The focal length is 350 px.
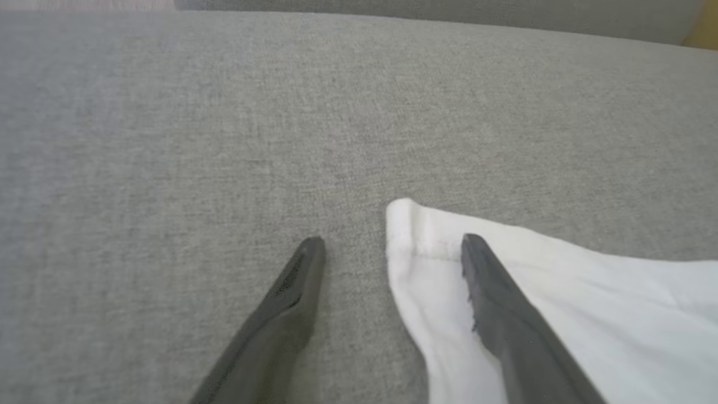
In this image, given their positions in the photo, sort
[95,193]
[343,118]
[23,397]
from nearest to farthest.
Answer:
1. [23,397]
2. [95,193]
3. [343,118]

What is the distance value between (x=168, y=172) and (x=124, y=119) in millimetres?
23

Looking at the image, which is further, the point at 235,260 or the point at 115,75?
the point at 115,75

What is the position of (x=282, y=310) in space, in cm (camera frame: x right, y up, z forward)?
(-1.6, -2.3, 7.5)

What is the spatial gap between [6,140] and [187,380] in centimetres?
8.0

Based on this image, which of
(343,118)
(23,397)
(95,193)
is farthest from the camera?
(343,118)

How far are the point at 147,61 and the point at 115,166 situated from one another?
0.040 metres

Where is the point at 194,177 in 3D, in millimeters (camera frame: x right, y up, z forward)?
(-44, 7, 98)

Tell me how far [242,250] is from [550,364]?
73 millimetres

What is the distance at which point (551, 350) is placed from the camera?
6.1 centimetres

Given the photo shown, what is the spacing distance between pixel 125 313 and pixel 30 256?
0.088 ft

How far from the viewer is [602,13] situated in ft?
1.075

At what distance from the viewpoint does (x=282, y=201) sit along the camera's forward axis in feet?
0.325

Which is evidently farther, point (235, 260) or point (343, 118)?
point (343, 118)

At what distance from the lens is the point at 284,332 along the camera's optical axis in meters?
0.072

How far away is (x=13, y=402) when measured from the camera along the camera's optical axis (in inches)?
2.77

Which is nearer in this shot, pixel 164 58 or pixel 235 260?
pixel 235 260

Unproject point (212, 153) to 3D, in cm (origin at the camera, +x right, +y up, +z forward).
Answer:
(-4.1, 1.4, 10.2)

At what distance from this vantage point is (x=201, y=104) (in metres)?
0.109

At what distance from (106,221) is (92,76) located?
0.165 ft

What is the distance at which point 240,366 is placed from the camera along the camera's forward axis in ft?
0.208

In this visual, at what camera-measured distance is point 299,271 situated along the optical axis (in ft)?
0.280

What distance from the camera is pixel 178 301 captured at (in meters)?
0.082
